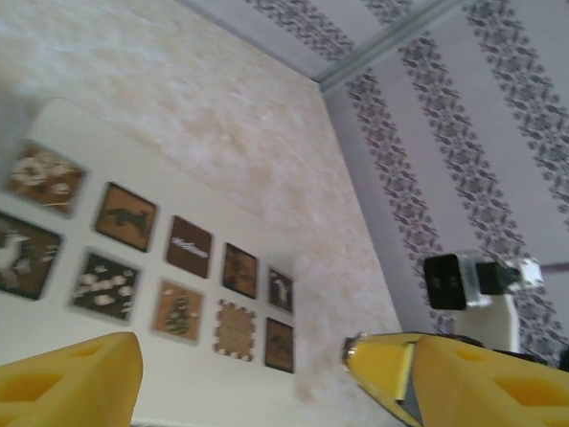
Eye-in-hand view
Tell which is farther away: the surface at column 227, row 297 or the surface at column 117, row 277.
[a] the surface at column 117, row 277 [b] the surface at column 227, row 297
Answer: [b] the surface at column 227, row 297
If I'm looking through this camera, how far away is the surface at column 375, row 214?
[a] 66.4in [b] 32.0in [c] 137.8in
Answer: [b] 32.0in
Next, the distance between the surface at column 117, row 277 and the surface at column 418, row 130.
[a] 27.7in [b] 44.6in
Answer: [a] 27.7in
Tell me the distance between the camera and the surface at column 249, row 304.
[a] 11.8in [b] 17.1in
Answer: [a] 11.8in
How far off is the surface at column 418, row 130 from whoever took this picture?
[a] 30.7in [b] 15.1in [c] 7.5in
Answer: [a] 30.7in
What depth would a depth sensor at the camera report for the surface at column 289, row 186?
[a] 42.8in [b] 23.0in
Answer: [b] 23.0in
